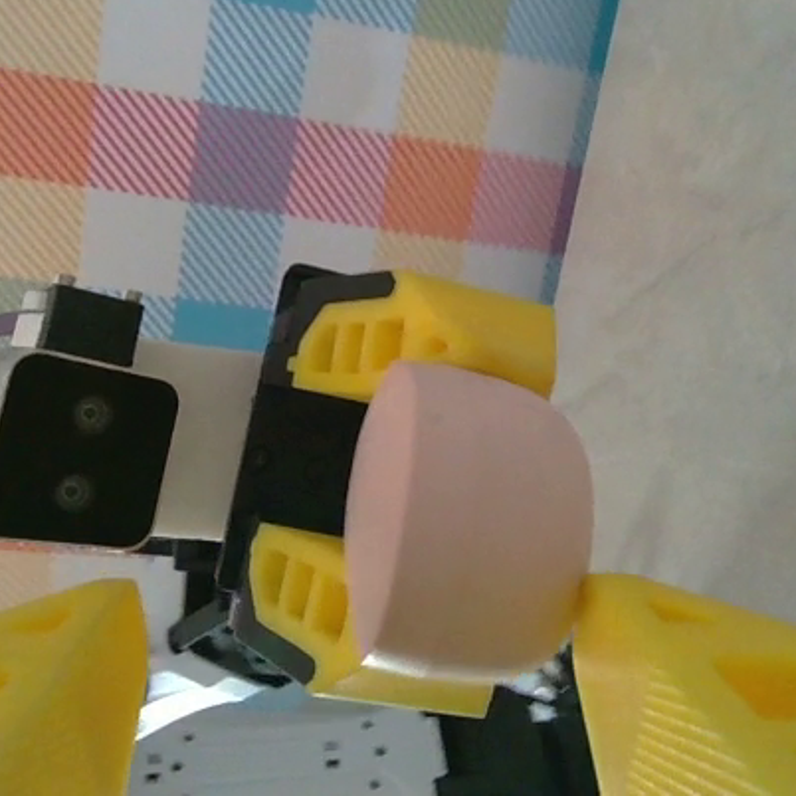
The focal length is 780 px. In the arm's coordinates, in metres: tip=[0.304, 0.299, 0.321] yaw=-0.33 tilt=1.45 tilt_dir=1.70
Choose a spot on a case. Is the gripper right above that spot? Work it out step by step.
Case: at (482, 509)
Spot straight below the gripper: (374, 618)
Gap right in the image ≈ 0.014 m
Gap up in the image ≈ 0.009 m
Image right, in the arm's axes = (cos(yaw), sin(yaw)) = (cos(-0.33), sin(-0.33)) = (0.946, -0.324)
Image up, in the arm's axes = (-sin(yaw), cos(yaw)) = (0.324, 0.946)
Move = gap right × image right + gap up × image up = 0.014 × (0.946, -0.324) + 0.009 × (0.324, 0.946) = (0.016, 0.004) m
Goal = tip + move = (0.304, 0.299) + (0.016, 0.004) = (0.320, 0.303) m
Length of the move = √(0.016² + 0.004²) = 0.016 m
Lined up (within 0.02 m)? 0.016 < 0.02, so yes
